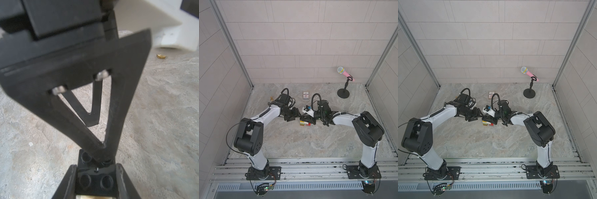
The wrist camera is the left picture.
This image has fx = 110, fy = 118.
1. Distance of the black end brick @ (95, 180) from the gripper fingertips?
14 mm
